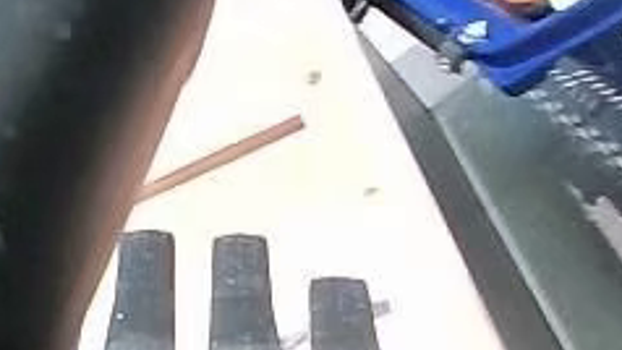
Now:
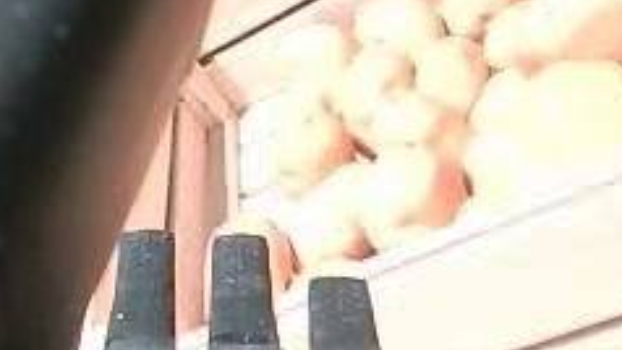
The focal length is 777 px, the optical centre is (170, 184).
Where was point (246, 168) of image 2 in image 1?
out of view
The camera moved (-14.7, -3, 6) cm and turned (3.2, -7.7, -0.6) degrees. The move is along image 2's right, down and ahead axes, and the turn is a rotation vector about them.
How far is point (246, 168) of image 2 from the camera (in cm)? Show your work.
In image 1: out of view, so can't triangulate
Estimated depth ≈ 61.7 cm
